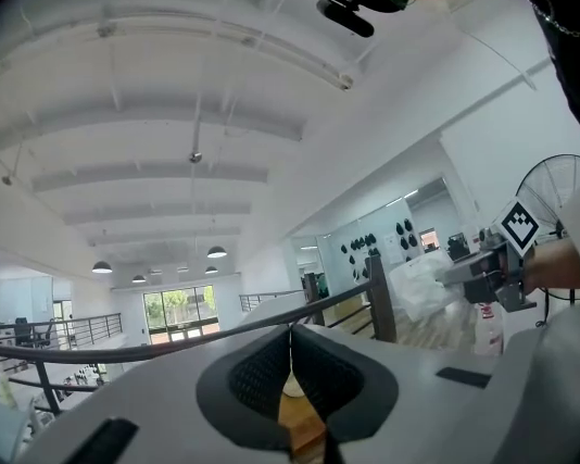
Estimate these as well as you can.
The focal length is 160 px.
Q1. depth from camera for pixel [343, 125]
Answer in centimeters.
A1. About 195.1 centimeters.

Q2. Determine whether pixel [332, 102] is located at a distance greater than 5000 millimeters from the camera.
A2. No.

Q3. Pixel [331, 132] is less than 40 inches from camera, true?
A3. No.

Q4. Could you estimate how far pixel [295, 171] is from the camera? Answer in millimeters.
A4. About 2917 millimeters.

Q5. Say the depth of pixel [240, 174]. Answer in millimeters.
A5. About 3514 millimeters.

